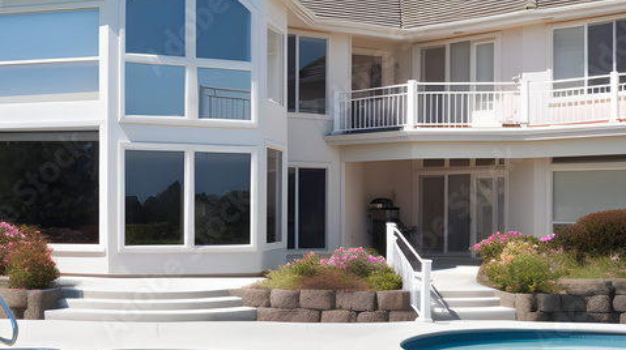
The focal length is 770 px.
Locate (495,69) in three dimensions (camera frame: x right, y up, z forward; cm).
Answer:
(467, 269, 1988)

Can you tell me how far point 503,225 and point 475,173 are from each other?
1580 mm

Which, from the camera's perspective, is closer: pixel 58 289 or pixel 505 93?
pixel 58 289

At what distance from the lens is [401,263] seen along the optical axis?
545 inches

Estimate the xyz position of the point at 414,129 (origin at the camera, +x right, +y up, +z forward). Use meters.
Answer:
(2.37, 1.05, 18.03)

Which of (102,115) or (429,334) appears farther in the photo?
(102,115)

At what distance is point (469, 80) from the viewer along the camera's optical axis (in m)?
20.6

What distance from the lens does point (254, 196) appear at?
1543 cm

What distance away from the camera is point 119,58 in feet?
46.7

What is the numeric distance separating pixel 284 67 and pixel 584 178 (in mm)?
7812

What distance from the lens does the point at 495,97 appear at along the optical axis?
63.3 ft

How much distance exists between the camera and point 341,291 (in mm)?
13065

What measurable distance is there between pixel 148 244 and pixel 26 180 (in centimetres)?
262

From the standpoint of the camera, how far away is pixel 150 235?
14.5m

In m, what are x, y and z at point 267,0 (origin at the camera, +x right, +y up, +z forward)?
(-0.96, 3.65, 16.19)

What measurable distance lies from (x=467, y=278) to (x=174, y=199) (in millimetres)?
5968

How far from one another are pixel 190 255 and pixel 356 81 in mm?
8257

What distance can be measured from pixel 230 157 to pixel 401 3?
947cm

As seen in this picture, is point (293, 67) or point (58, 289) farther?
point (293, 67)

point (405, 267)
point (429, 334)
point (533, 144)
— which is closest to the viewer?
point (429, 334)

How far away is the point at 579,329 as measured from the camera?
1242 cm

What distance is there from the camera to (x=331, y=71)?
64.6ft

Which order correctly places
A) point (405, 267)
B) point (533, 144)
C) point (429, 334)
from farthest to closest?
point (533, 144) → point (405, 267) → point (429, 334)
